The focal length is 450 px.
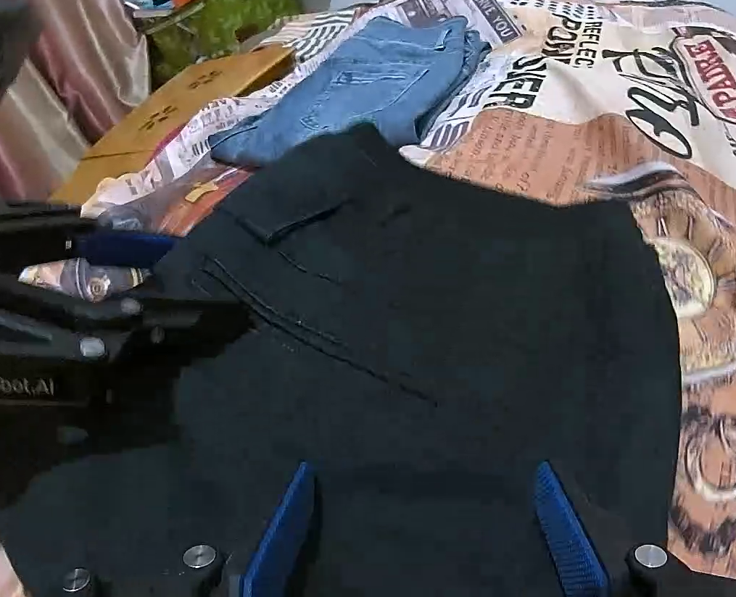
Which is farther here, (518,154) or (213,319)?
(518,154)

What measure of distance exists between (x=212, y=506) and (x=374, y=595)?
0.058m

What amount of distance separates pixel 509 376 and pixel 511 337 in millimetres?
16

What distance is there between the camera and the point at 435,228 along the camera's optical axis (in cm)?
19.1

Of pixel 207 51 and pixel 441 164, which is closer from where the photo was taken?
pixel 441 164

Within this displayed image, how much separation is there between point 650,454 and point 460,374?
2.69 inches

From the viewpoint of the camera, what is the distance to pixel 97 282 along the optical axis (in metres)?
0.372

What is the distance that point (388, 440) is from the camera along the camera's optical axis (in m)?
0.130

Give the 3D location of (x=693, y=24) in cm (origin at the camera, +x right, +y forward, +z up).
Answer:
(39.5, 38.2, 38.1)

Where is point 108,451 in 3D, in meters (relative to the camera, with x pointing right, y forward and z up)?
(-0.098, 0.139, -0.052)

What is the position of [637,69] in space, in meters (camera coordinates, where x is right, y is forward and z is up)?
(0.285, 0.387, 0.272)

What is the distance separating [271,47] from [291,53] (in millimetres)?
167

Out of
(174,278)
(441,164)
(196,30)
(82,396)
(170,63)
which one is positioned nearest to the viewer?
(82,396)

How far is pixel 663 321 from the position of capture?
142 mm

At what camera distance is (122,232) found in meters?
0.180

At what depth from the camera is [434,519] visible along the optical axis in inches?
4.43

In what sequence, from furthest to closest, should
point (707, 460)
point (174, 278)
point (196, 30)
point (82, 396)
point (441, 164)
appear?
point (196, 30) > point (441, 164) > point (174, 278) > point (707, 460) > point (82, 396)

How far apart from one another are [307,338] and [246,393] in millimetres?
29

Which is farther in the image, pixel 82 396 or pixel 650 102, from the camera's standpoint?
pixel 650 102

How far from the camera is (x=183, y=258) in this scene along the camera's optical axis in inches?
7.05

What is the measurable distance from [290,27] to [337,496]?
1166mm

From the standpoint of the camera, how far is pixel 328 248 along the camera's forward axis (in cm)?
18.4

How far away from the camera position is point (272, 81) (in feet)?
2.547
